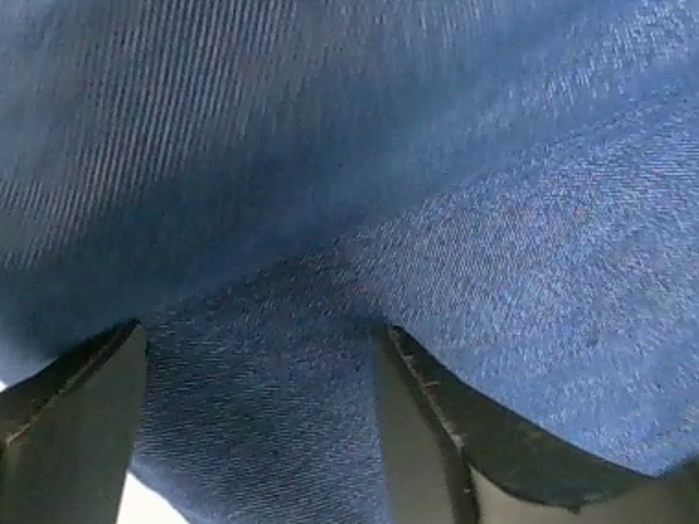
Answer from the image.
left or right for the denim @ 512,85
Right
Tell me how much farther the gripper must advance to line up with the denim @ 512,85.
29 millimetres
